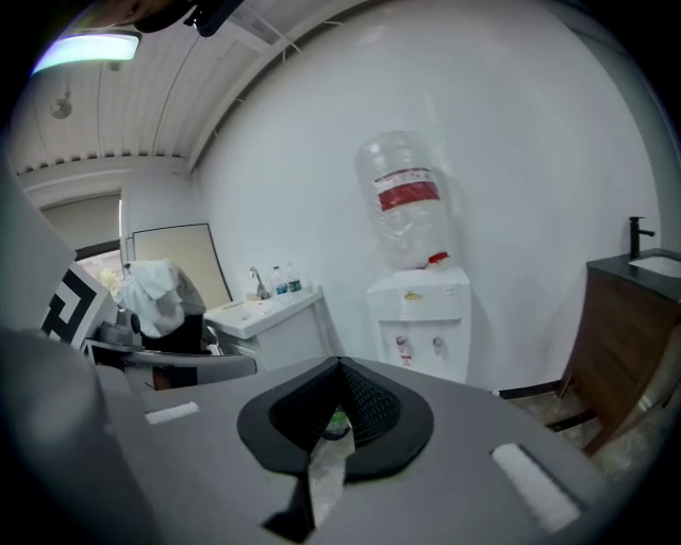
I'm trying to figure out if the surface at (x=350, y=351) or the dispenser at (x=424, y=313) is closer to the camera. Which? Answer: the dispenser at (x=424, y=313)
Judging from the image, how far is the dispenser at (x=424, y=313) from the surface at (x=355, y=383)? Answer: approximately 39.2 cm
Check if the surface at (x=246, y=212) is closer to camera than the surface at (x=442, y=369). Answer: no
